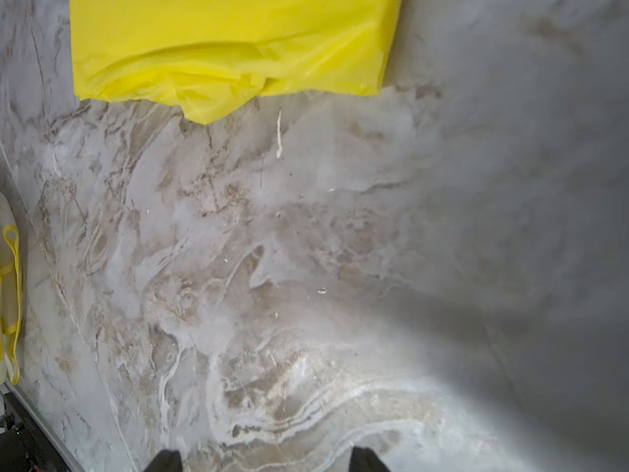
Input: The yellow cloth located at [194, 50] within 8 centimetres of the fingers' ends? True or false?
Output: False.
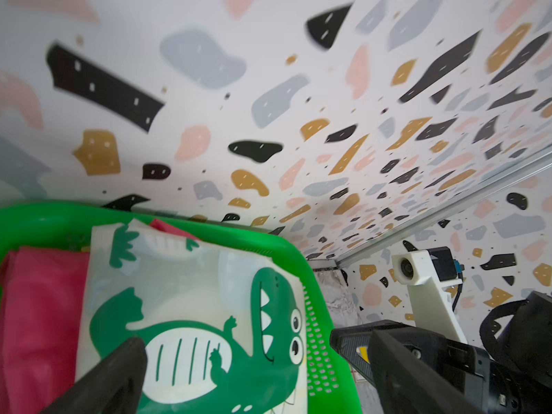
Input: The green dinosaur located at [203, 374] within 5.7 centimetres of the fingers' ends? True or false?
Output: False.
